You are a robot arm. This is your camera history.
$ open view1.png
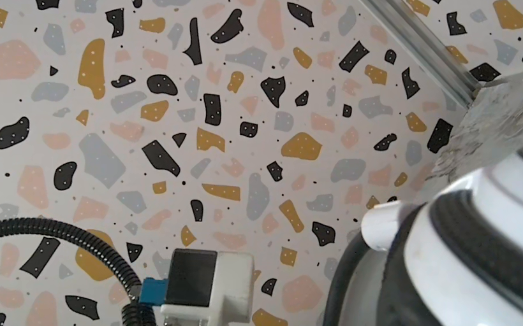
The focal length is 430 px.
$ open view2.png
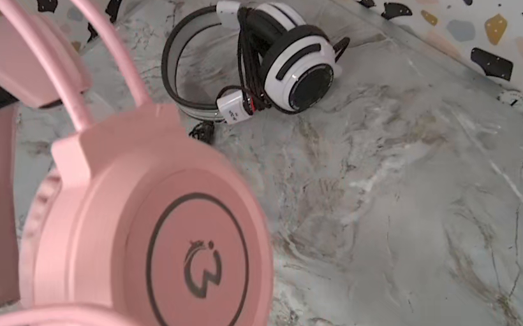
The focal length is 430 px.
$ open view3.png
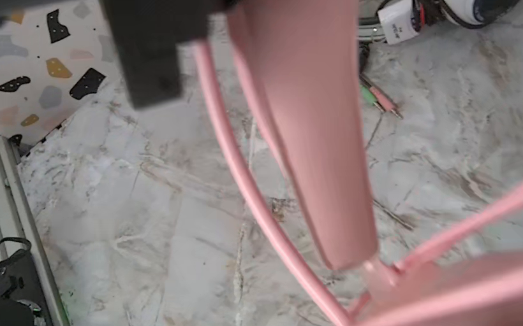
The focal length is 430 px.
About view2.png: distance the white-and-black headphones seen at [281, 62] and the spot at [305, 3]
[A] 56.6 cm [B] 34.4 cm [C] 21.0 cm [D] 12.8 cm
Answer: [C]
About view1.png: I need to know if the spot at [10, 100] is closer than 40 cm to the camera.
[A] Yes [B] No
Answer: [B]
